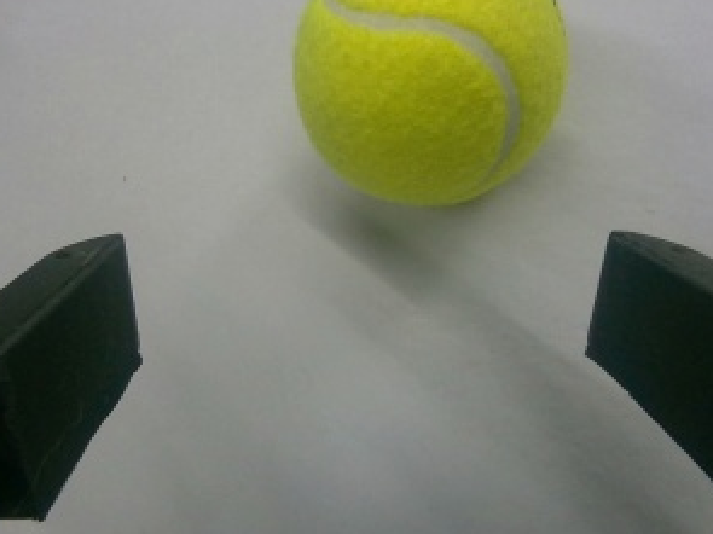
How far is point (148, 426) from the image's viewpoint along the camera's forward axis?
15.2 centimetres

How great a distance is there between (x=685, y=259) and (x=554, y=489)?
63 millimetres

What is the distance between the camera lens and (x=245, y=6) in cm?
21.4

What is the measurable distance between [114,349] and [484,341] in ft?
0.294

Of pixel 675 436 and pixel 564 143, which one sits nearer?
pixel 675 436

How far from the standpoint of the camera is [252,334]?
0.155 metres

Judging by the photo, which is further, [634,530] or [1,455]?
[634,530]

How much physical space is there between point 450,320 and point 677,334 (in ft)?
0.218

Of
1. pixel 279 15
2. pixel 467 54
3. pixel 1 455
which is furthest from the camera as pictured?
pixel 279 15

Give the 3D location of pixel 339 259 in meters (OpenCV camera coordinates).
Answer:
(-0.005, -0.002, 0.157)

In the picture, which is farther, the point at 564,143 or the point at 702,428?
the point at 564,143

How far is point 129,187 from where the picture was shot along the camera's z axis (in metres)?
0.193

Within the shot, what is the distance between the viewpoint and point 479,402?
0.430 feet

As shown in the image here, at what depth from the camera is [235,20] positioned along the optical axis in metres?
0.212

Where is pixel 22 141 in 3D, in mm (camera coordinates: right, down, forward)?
(-147, -56, 223)

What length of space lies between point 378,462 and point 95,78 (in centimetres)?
20.2

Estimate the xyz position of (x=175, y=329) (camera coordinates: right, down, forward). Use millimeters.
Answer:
(-57, 20, 163)

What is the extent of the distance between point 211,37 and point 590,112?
0.487 feet

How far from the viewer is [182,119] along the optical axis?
19.9 cm

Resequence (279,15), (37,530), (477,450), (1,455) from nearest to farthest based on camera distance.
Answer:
(1,455)
(477,450)
(37,530)
(279,15)

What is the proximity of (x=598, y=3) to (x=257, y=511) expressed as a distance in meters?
0.181

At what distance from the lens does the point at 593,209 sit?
0.470 feet

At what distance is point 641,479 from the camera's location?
0.117m
